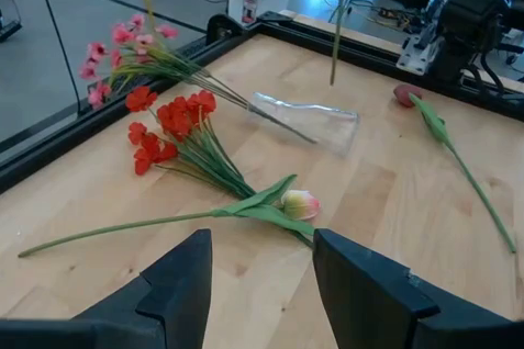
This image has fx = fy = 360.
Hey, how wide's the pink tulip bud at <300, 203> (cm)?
3.9 centimetres

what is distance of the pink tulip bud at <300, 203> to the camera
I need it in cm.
36.3 centimetres

